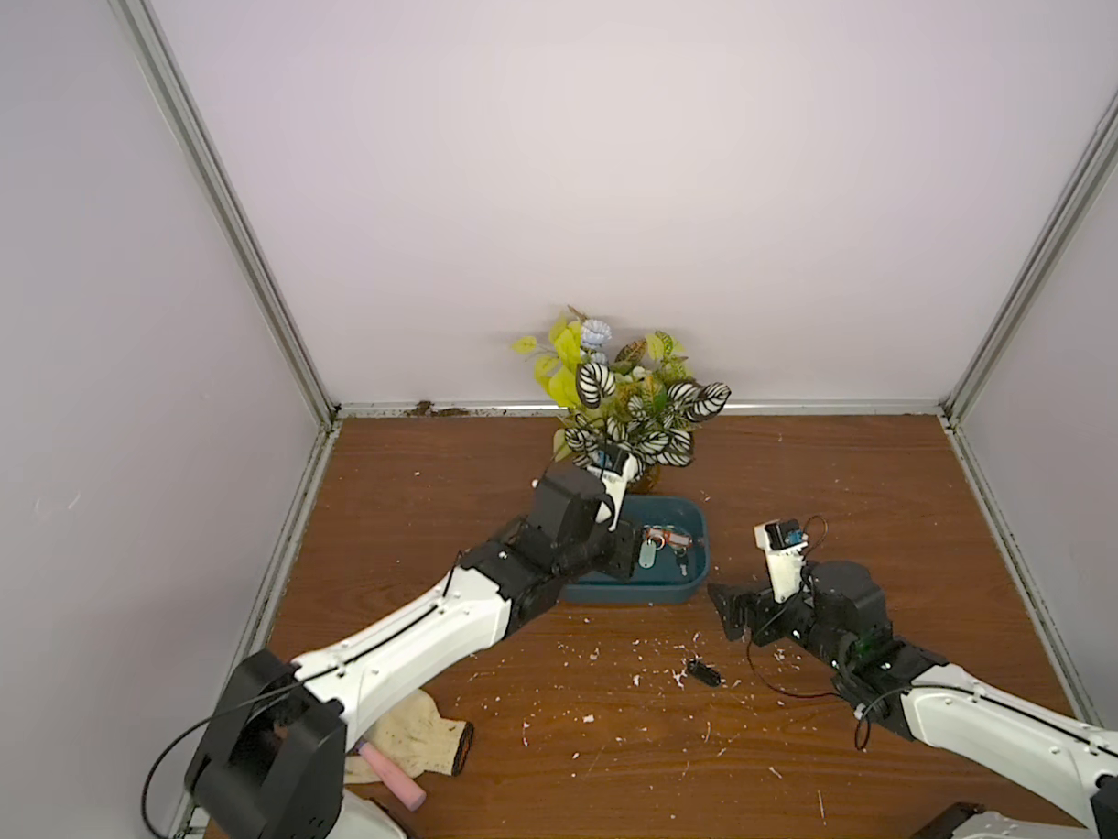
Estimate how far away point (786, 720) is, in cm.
87.5
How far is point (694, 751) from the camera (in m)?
0.852
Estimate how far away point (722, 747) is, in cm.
85.1
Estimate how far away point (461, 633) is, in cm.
54.7
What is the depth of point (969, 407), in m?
1.234
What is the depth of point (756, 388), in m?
1.237
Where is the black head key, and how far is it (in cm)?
(700, 670), 90.9 cm
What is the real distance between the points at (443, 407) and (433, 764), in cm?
67.6
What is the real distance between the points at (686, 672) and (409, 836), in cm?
40.9
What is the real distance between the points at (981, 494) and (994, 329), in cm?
28.6
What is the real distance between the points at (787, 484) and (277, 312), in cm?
89.5
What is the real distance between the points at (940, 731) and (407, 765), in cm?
61.8
